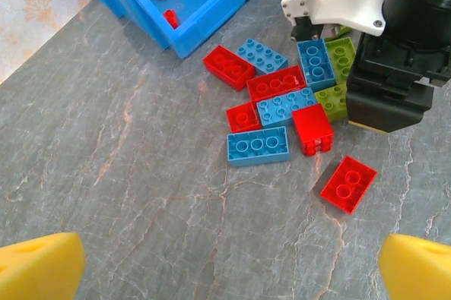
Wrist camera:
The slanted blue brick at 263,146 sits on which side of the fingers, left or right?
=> right
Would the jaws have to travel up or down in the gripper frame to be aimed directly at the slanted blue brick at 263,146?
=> down
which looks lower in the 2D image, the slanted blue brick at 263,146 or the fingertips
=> the fingertips
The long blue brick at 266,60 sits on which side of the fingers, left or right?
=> right
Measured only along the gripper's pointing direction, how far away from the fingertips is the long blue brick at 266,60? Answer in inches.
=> around 12.0 in
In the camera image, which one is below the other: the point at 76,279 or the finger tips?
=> the point at 76,279
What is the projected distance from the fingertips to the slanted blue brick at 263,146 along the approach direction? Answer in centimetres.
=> around 20.9 cm
